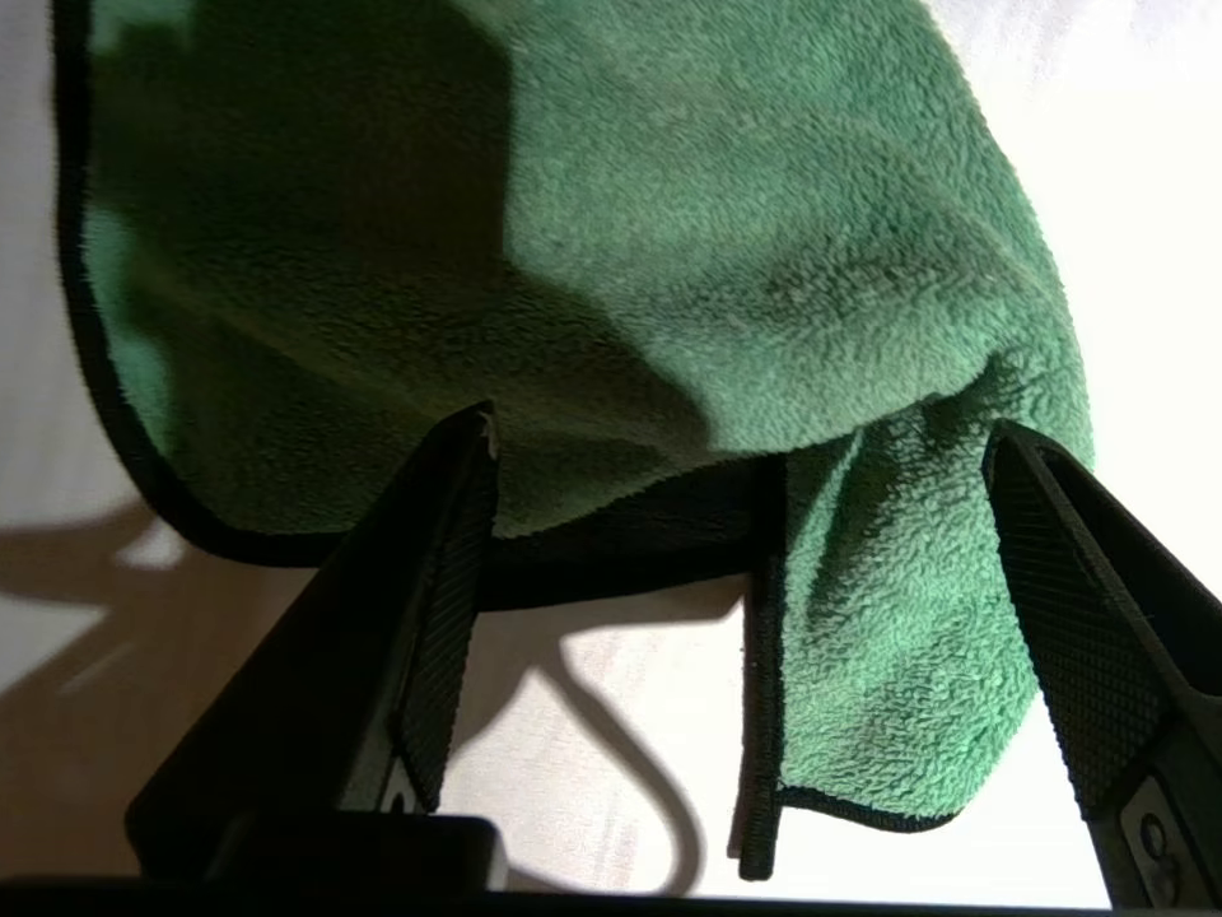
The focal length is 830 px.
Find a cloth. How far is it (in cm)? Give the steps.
Location: (646, 220)
Endpoints: (102, 414), (1086, 414)
Size in pixels = 1086 - 102 = 984 px
Real size: about 18.4 cm
Distance = focal length * real size / size in pixels = 830 * 18.4 / 984 = 15.5 cm
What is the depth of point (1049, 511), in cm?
10.6
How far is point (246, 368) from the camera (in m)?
0.159
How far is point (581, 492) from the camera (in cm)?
16.1
